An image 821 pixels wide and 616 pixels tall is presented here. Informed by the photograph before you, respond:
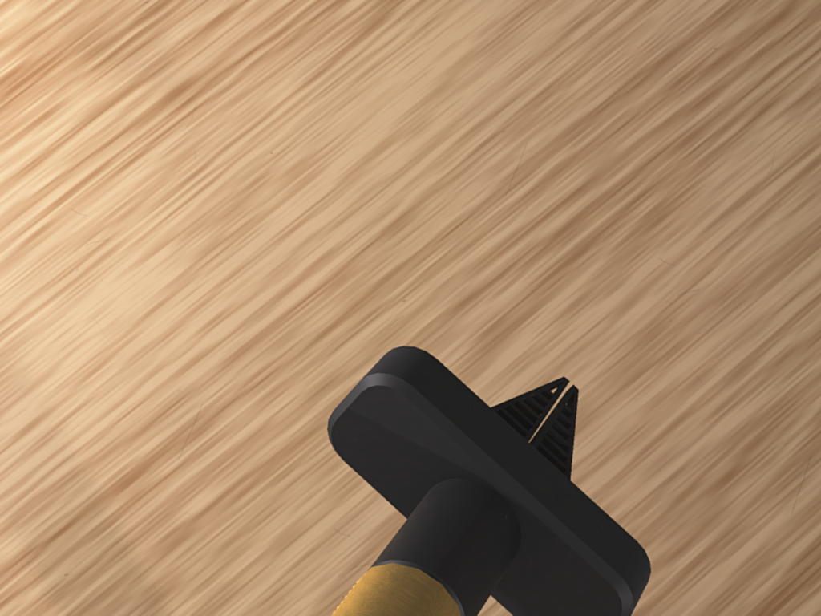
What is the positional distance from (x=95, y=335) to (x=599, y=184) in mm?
304

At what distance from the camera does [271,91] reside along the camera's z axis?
0.931 m

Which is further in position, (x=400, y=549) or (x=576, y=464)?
(x=576, y=464)

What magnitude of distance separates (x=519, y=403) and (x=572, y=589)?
0.303 ft

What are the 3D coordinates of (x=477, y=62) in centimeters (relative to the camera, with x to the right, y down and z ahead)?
(4.0, -14.6, 93.5)

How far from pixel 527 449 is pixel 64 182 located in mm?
411

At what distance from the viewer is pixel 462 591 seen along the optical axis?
55.7 cm

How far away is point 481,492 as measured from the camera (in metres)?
0.595

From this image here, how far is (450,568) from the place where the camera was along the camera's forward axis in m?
0.559

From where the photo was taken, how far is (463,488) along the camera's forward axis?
1.955ft

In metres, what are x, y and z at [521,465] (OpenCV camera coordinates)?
(0.043, 0.061, 0.607)

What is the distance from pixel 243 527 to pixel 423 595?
0.339 meters

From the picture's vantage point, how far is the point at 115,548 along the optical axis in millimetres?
865

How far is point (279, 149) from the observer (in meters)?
0.922

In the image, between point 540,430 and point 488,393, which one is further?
point 488,393

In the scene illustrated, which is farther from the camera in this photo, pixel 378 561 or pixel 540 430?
pixel 540 430

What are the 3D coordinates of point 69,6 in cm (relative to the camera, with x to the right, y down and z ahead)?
(-20.5, -18.1, 94.4)

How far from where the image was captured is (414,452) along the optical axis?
0.610m

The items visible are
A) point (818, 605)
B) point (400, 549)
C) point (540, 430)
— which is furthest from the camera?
point (818, 605)

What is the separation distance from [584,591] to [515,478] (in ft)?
0.171

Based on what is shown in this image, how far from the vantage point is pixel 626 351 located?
0.891m

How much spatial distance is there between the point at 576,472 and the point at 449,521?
1.009ft

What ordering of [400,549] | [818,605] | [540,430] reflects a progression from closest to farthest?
[400,549], [540,430], [818,605]
